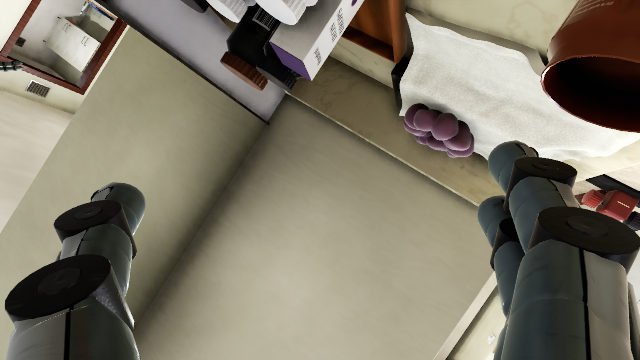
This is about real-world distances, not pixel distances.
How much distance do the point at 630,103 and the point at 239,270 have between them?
0.732 metres

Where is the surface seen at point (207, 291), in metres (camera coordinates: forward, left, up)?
(0.791, 0.273, -0.270)

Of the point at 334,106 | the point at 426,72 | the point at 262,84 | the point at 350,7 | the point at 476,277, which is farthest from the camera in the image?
the point at 334,106

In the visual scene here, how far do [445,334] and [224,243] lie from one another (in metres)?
0.525

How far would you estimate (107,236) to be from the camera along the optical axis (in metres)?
0.094

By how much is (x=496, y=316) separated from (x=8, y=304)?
356.3cm

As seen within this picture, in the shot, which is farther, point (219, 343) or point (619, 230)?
point (219, 343)

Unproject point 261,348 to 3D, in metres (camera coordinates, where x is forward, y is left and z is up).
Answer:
(0.733, 0.131, -0.379)

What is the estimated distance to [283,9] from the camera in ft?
0.933

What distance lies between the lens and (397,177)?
70.6 centimetres

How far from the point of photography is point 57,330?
2.40 inches

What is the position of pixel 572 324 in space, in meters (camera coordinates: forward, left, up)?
(0.047, -0.036, -0.021)

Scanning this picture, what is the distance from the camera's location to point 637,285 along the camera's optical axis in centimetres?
303.8

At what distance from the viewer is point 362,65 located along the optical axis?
0.700 meters

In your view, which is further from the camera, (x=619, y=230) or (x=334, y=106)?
(x=334, y=106)

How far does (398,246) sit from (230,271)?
399 mm

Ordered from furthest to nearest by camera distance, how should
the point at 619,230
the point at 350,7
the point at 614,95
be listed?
the point at 350,7 > the point at 614,95 > the point at 619,230

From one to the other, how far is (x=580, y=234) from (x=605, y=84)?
0.270 m

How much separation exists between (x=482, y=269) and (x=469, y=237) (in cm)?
6.4

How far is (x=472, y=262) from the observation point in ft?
2.105

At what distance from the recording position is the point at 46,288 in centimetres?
7.2

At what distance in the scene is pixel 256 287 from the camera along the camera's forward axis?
758 mm

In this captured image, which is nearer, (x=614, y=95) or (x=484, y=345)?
(x=614, y=95)
